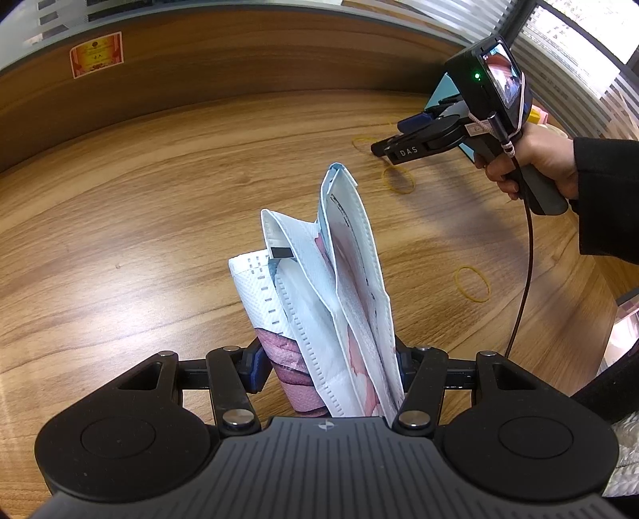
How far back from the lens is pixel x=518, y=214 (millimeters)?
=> 403
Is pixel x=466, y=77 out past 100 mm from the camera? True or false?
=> True
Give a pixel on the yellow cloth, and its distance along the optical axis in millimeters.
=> Yellow cloth not found
